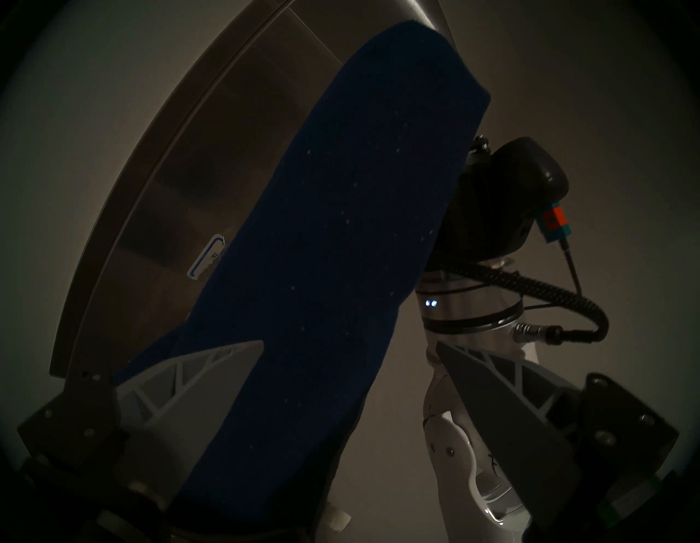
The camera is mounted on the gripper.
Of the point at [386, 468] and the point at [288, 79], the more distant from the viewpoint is the point at [386, 468].
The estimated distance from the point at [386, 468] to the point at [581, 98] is ninety-seven centimetres.
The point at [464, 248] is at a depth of seventeen centimetres.
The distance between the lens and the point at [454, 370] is ten centimetres.
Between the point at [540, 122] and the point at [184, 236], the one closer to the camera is the point at [184, 236].
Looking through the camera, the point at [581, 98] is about forty-eight centimetres away.
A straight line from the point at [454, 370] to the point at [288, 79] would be twenty-eight centimetres long.
